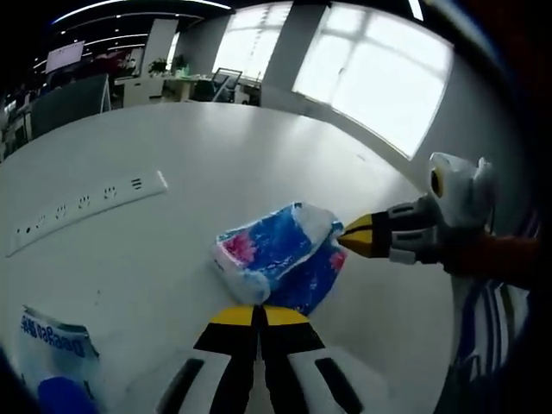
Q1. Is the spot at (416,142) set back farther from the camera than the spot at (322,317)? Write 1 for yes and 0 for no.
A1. 1

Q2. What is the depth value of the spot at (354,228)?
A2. Approximately 21 cm

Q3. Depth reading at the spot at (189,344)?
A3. Approximately 11 cm

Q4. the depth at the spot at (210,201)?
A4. Approximately 24 cm

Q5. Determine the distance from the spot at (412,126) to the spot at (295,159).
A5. Approximately 182 cm

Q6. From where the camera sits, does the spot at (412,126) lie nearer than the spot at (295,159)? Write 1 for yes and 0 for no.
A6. 0

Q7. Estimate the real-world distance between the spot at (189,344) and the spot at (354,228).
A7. Approximately 21 cm

